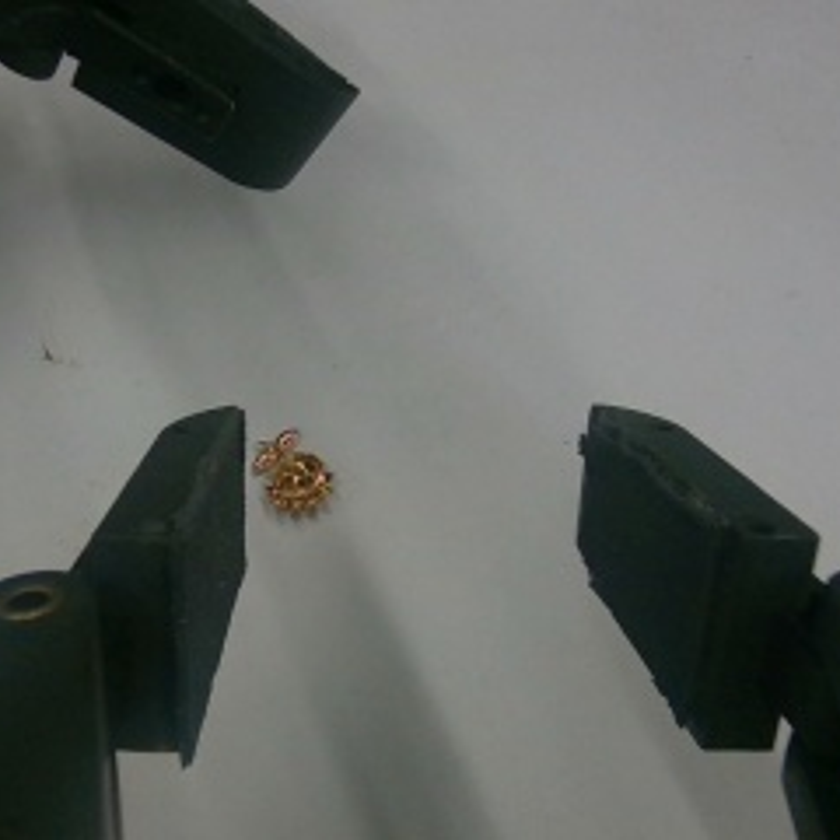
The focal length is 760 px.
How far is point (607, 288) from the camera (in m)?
0.202
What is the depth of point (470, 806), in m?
0.131
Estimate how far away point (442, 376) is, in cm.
18.5
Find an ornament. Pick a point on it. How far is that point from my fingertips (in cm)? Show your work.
Where the fingertips would meet: at (405, 463), depth: about 11.2 cm
Ornament: at (295, 477), depth: about 16.6 cm
Forward = object depth - fingertip depth = 16.6 - 11.2 = 5.4 cm
Right of the fingertips: about -2.0 cm
Down from the fingertips: about 0.6 cm
Distance = sqrt(forward^2 + right^2 + down^2) = sqrt(5.4^2 + (-2.0)^2 + 0.6^2) = 5.8 cm
